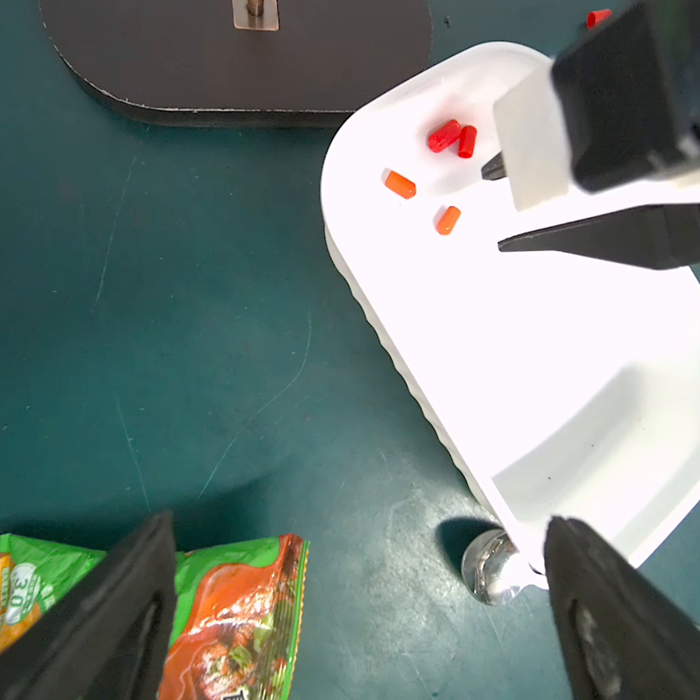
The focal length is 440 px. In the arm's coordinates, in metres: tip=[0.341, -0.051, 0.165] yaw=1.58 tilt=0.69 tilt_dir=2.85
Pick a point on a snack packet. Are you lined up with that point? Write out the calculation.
Snack packet: pixel (239, 583)
Spot straight below the gripper: (301, 447)
Gap right in the picture ≈ -0.028 m
Gap up in the picture ≈ -0.047 m
Picture right, in the arm's axes = (cos(yaw), sin(yaw)) = (cos(1.58), sin(1.58)) = (-0.009, 1.000)
Picture up, in the arm's axes = (-sin(yaw), cos(yaw)) = (-1.000, -0.009)
Move = gap right × picture right + gap up × picture up = -0.028 × (-0.009, 1.000) + (-0.047) × (-1.000, -0.009) = (0.047, -0.028) m
New position = tip + move = (0.341, -0.051) + (0.047, -0.028) = (0.388, -0.079) m
Distance to move = √(0.047² + (-0.028)²) = 0.055 m
Lined up (within 0.02 m)? 0.055 ≥ 0.02, so no
